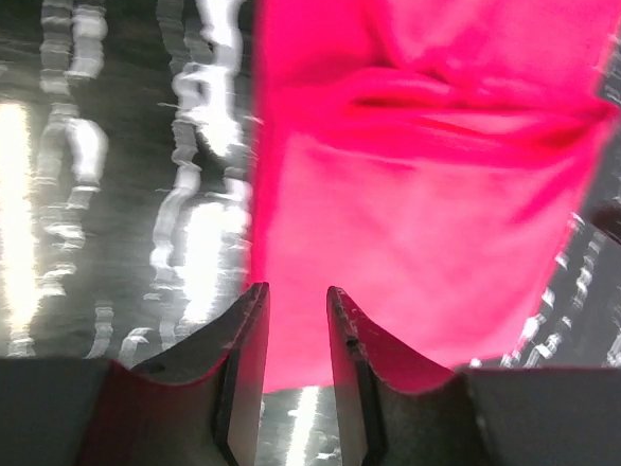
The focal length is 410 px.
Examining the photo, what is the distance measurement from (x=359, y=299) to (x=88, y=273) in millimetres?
143

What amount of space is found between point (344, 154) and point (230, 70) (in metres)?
0.065

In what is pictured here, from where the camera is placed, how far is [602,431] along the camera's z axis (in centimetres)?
3.1

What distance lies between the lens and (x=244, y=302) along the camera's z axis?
0.123m

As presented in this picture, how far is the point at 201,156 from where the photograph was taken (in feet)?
0.641

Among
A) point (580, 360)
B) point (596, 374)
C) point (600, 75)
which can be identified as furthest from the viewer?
point (580, 360)

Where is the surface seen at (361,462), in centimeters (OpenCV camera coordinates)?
(0.9, 3.9, 6.9)

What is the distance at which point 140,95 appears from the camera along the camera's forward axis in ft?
0.580

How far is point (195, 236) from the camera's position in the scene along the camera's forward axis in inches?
8.19

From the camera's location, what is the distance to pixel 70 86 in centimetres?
16.6

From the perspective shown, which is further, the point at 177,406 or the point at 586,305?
the point at 586,305

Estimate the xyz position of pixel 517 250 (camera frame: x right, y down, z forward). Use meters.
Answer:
(0.138, 0.012, 0.276)

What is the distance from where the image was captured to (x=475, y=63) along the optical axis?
8.51 inches

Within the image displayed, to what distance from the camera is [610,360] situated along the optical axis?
16.28 inches

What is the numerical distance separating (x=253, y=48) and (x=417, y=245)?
5.37 inches

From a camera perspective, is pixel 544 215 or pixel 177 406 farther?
pixel 544 215

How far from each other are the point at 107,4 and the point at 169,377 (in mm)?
157

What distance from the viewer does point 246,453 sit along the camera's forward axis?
9.9cm

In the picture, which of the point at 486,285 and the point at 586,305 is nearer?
the point at 486,285

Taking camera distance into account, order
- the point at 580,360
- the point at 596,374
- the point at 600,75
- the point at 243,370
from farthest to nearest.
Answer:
1. the point at 580,360
2. the point at 600,75
3. the point at 243,370
4. the point at 596,374

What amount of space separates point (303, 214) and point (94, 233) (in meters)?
0.099

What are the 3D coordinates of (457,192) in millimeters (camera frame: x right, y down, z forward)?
(85, -23, 240)

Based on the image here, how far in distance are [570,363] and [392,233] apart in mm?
284
